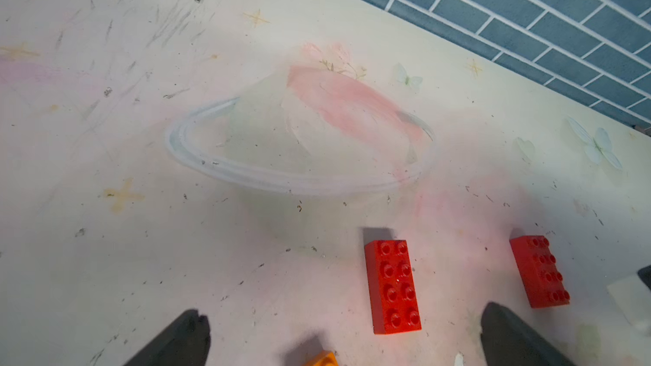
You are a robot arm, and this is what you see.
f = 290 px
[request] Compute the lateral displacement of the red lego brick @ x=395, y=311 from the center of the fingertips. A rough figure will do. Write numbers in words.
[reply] Four centimetres to the right.
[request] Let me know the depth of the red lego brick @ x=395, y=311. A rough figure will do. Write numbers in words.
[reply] Twenty-two centimetres.
